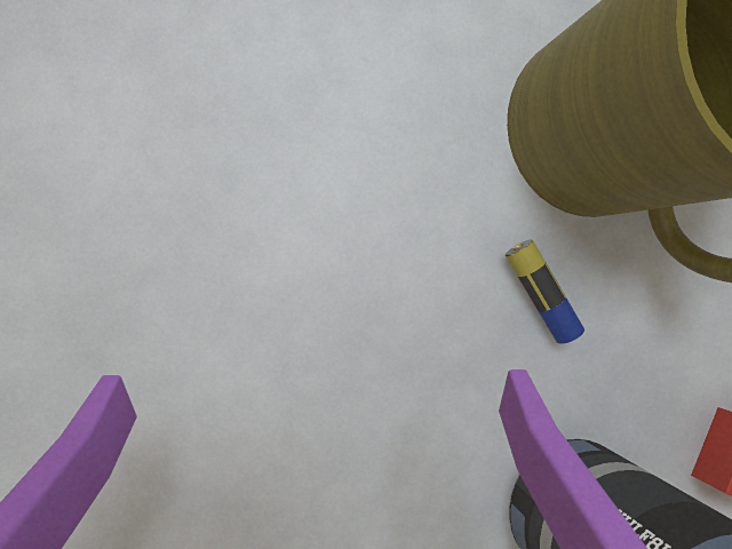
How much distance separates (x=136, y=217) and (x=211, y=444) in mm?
103

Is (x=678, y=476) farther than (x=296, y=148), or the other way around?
(x=678, y=476)

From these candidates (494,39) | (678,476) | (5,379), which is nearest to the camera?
(5,379)

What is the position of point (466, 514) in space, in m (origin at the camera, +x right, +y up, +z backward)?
(0.048, -0.115, -0.236)

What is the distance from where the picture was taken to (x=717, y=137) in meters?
0.14

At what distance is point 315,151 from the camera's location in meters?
0.22

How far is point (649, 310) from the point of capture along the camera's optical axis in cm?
25.0

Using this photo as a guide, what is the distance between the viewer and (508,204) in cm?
23.5

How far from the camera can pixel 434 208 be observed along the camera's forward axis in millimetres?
229

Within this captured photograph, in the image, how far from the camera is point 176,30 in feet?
0.68

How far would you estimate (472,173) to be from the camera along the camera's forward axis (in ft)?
0.76

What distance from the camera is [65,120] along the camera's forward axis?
201 millimetres

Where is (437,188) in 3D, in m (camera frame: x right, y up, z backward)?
(0.033, 0.040, -0.229)

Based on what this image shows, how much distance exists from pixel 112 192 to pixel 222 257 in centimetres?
5.2

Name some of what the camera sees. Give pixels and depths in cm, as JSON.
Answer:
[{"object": "mug", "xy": [631, 117], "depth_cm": 15.8}, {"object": "battery", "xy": [544, 292], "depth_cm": 22.5}]

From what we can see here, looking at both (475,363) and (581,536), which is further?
(475,363)

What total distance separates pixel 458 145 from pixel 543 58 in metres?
0.05

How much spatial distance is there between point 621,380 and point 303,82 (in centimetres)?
21.1
